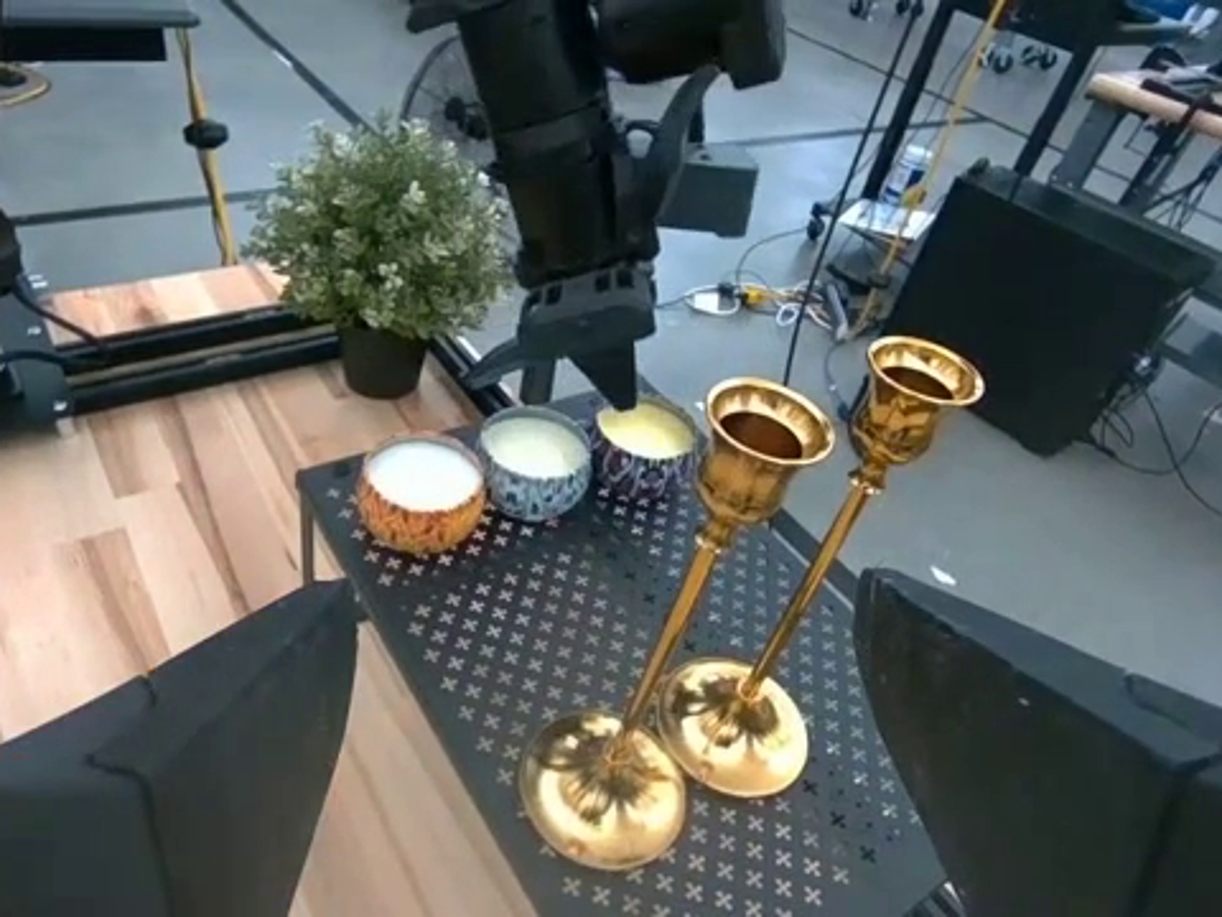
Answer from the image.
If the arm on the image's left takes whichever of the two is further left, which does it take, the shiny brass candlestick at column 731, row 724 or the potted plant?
the potted plant

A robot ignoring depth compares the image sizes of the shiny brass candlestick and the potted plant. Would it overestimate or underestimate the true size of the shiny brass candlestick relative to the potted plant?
overestimate

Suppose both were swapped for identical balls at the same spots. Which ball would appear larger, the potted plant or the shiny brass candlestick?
the shiny brass candlestick

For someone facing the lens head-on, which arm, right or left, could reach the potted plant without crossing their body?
right

